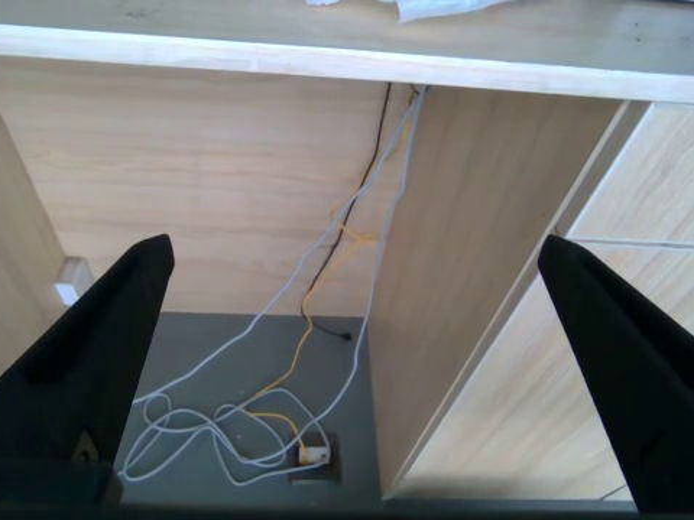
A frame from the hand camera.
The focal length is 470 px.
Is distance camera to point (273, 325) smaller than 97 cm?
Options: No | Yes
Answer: No
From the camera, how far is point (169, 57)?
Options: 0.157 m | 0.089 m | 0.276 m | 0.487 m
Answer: 0.276 m
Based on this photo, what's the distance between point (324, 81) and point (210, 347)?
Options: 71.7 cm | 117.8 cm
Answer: 71.7 cm
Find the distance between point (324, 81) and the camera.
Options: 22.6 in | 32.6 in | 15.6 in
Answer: 32.6 in
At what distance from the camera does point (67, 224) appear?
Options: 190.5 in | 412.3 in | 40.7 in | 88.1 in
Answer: 40.7 in
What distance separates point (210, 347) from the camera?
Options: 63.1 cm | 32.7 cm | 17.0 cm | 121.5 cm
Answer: 121.5 cm
